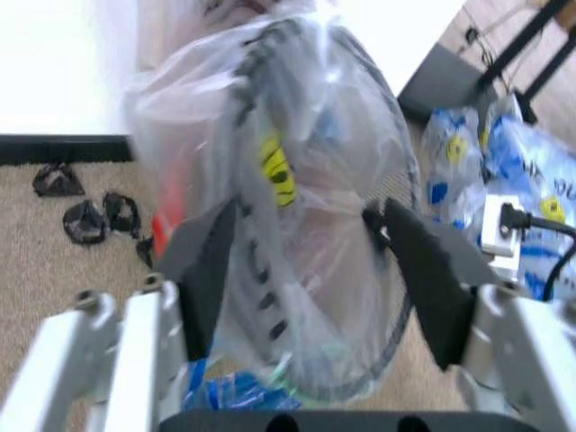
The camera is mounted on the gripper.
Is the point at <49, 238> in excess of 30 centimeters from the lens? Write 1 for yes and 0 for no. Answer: 1
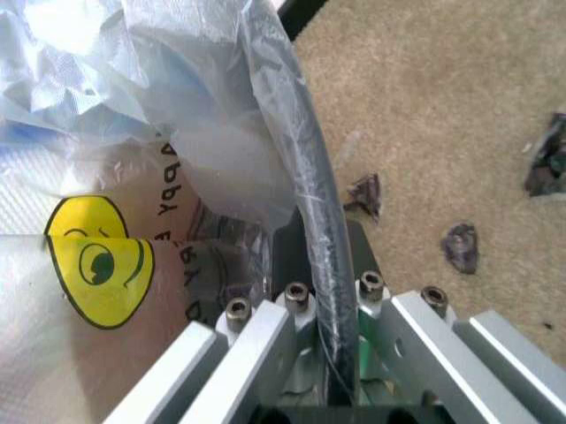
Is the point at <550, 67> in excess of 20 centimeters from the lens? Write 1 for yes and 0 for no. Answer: 1
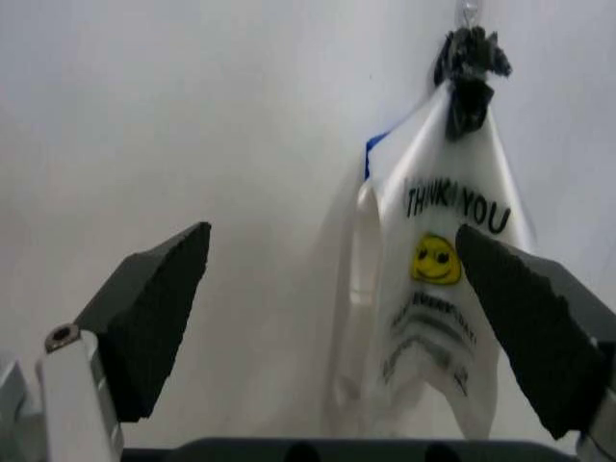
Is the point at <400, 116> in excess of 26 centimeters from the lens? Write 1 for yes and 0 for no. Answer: 1
